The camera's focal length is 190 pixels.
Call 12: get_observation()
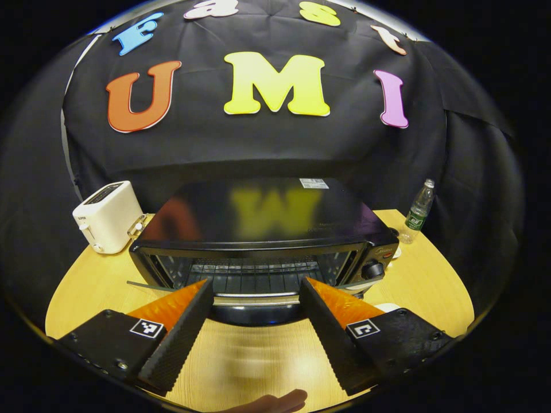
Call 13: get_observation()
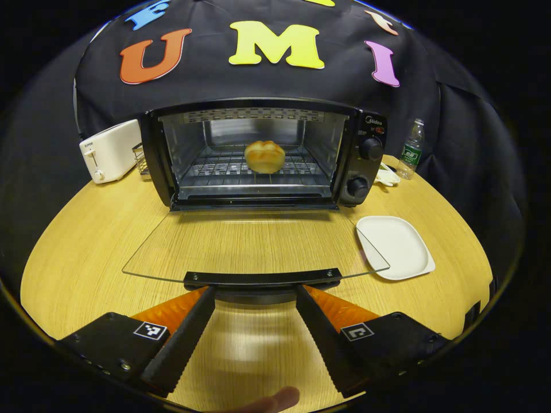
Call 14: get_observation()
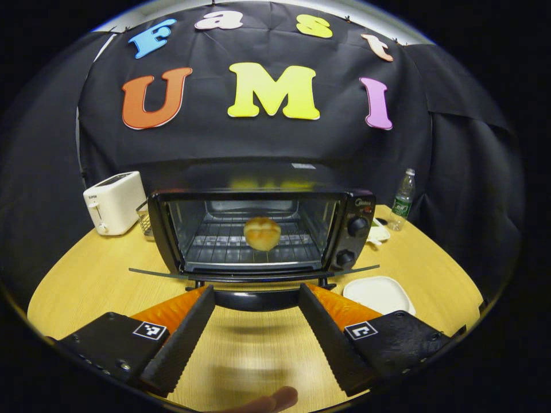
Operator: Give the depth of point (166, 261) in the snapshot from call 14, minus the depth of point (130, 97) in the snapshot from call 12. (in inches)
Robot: -3.8 inches.
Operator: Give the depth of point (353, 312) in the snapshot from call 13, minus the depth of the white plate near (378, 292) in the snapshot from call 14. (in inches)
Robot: -6.8 inches.
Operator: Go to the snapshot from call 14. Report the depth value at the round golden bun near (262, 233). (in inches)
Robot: 11.8 inches.
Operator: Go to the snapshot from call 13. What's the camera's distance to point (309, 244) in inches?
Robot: 9.4 inches.
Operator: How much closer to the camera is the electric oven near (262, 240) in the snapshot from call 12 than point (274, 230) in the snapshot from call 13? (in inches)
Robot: 3.2 inches.
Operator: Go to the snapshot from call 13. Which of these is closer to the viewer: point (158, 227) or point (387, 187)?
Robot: Point (158, 227).
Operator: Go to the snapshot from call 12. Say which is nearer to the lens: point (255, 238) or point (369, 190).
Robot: Point (255, 238).
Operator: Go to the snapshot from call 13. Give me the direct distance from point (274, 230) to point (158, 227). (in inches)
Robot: 7.1 inches.
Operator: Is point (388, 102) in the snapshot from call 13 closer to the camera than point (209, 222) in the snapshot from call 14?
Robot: No.
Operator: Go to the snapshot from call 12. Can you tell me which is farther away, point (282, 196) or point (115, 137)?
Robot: Point (115, 137).
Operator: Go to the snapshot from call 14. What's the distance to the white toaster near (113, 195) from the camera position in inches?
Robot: 12.7 inches.
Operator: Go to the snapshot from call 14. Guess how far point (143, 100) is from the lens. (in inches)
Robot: 16.8 inches.
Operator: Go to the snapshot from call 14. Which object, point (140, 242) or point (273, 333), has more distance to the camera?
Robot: Point (140, 242).
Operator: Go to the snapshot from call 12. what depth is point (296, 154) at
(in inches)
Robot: 21.3 inches.
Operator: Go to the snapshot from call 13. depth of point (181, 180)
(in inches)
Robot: 10.2 inches.
